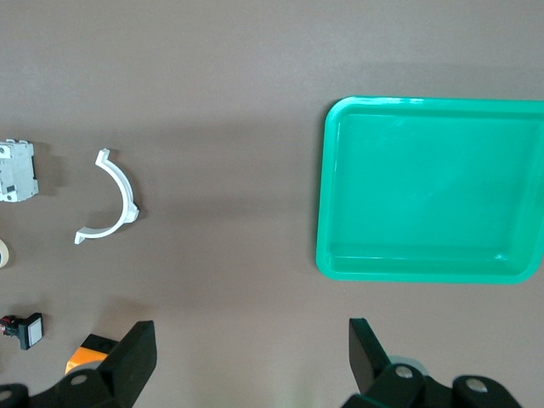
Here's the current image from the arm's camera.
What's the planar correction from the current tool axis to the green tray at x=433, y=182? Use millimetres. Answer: It's 247 mm right and 56 mm up in the gripper's frame.
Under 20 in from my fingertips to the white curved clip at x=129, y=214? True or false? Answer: True
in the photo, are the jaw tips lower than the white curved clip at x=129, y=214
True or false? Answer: True.
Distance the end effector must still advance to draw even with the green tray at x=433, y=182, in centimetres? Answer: Roughly 32.0 cm.
